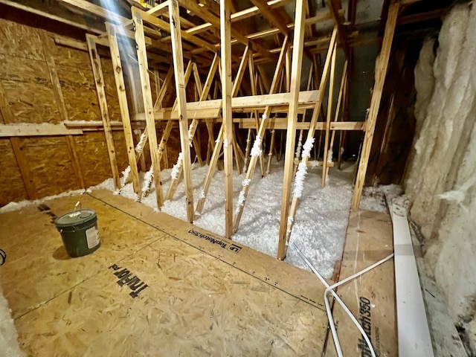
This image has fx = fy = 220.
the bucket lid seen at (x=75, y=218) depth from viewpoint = 1.57 m
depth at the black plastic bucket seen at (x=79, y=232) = 1.53 m
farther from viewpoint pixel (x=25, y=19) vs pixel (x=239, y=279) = Pixel (x=25, y=19)
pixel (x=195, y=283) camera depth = 1.37 m
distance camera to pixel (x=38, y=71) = 2.29 m
